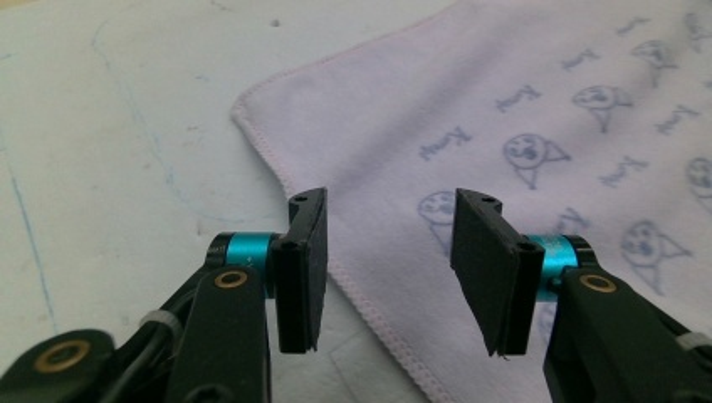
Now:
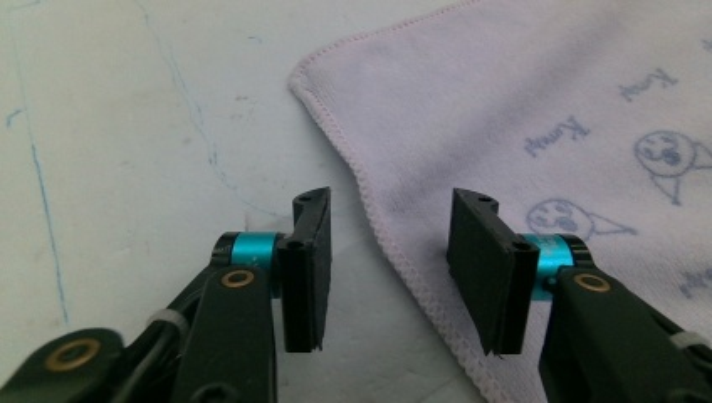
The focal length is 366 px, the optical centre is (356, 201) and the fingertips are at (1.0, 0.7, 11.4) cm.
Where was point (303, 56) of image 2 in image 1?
[242, 91]
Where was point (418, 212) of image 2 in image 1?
[334, 209]
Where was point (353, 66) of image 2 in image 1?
[283, 97]
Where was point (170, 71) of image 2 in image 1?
[130, 109]
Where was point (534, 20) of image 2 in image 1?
[430, 52]
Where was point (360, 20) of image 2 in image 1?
[290, 58]
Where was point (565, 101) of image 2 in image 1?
[452, 115]
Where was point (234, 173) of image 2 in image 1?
[187, 190]
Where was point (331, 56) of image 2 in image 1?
[265, 90]
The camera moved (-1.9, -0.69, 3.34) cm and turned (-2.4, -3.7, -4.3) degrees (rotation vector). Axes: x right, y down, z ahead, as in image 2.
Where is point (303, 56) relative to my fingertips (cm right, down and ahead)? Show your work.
Same point in image 1: (242, 91)
Lens distortion: small
Corrected for the turn = (242, 91) rotated by (2.4, 3.7, 4.3) degrees = (275, 69)
Disparity in x = 275 - 303 = -28 px
Pixels from centre = 275 - 356 = -81 px
Depth = (focal length * move right - pixels from centre * move ahead) / disparity = (366 * (-1.9) - (-81) * 3.34) / (-28) = (-695.4 - (-270.54)) / (-28) = -424.86 / (-28) = 15.2 cm
Right of the camera = (x - centre x) * depth / focal length = (303 - 356) * 15.2 / 366 = -2.2 cm
Down from the camera = (y - centre y) * depth / focal length = (56 - 201) * 15.2 / 366 = -6.0 cm
Offset = (right, down, depth) - fingertips = (-2.2, -6.0, 15.2) - (1.0, 0.7, 11.4) = (-3.2, -6.7, 3.8) cm
Would closing now pinch that exact spot? no
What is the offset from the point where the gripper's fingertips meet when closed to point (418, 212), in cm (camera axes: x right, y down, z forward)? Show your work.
Same point in image 1: (334, 209)
Lens distortion: small
Corrected for the turn = (334, 209) rotated by (2.4, 3.7, 4.3) degrees = (358, 193)
Disparity in x = 358 - 418 = -60 px
Pixels from centre = 358 - 356 = 2 px
Depth = (focal length * move right - pixels from centre * move ahead) / disparity = (366 * (-1.9) - 2 * 3.34) / (-60) = (-695.4 - 6.68) / (-60) = -702.08 / (-60) = 11.7 cm
Right of the camera = (x - centre x) * depth / focal length = (418 - 356) * 11.7 / 366 = 2.0 cm
Down from the camera = (y - centre y) * depth / focal length = (212 - 201) * 11.7 / 366 = 0.4 cm
Offset = (right, down, depth) - fingertips = (2.0, 0.4, 11.7) - (1.0, 0.7, 11.4) = (1.0, -0.3, 0.3) cm
Would closing now pinch that exact spot? yes
